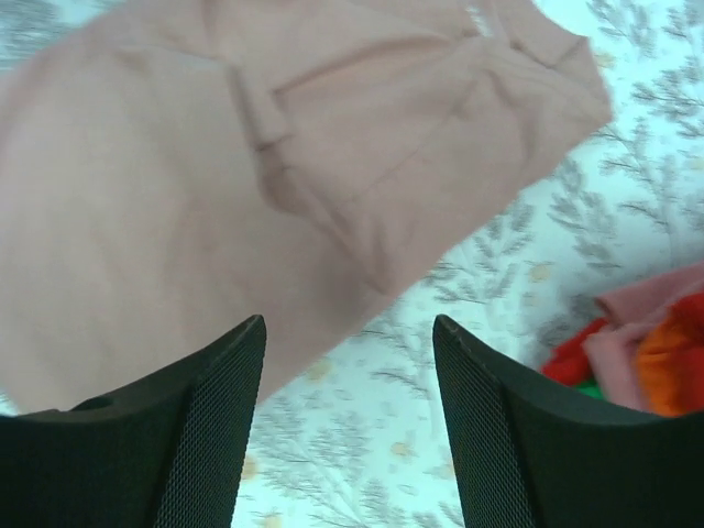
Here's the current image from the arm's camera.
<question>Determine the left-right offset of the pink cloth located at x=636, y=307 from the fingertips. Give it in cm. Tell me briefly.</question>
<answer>16.1 centimeters right, more or less.</answer>
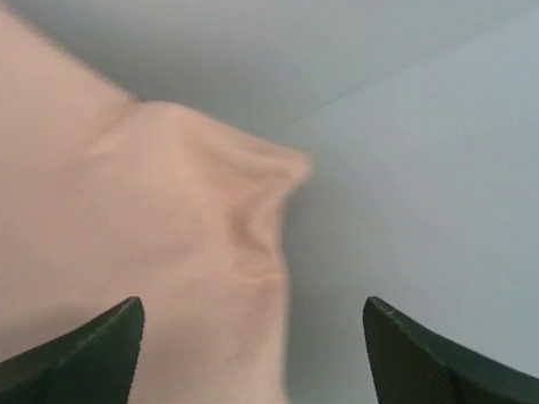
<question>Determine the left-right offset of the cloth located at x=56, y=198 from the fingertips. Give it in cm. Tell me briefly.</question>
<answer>9.2 centimeters left, more or less.</answer>
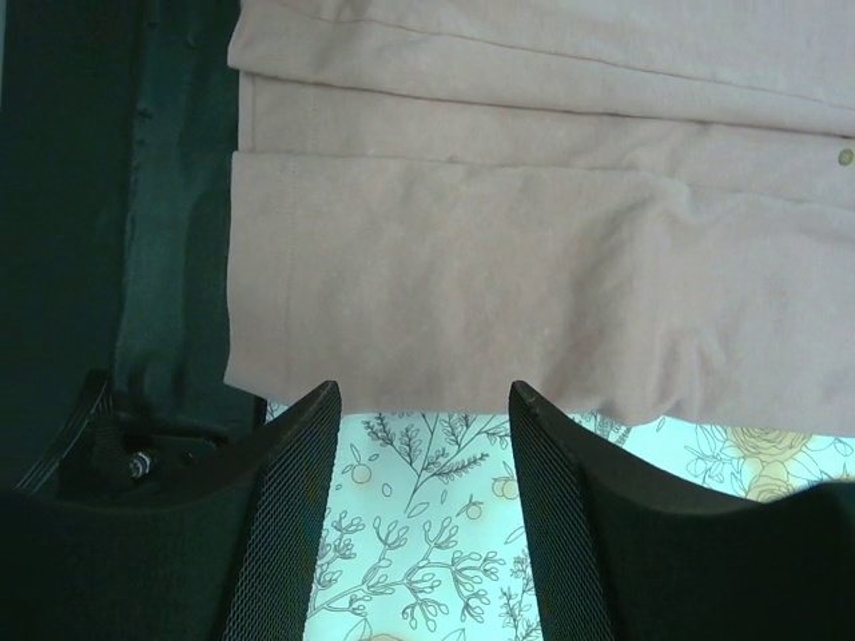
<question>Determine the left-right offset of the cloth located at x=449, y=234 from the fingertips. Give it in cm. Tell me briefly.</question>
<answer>1.0 centimeters right, more or less.</answer>
